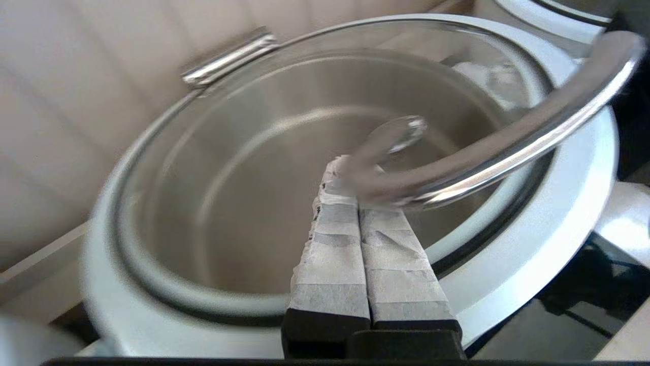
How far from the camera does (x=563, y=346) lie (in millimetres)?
291

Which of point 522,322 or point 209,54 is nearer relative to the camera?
point 522,322

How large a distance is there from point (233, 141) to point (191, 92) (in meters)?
0.087

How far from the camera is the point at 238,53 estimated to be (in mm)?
388

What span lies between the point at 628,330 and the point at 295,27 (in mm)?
479

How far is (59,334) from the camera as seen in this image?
33.3 centimetres

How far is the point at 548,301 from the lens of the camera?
0.315 m

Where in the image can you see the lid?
(485, 216)

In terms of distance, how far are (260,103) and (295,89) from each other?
0.146ft

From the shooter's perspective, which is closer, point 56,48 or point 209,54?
point 56,48

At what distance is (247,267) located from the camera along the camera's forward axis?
0.336 m

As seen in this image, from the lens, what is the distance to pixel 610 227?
341mm

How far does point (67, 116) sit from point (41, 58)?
0.064 meters

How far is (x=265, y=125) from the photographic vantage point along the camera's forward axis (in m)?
0.403

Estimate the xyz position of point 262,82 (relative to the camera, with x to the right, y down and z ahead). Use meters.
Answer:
(-0.072, -0.121, 0.378)

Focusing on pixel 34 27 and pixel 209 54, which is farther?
pixel 209 54

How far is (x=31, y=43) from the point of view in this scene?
0.953ft

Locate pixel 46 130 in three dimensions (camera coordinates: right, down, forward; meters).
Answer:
(-0.293, -0.060, 0.344)
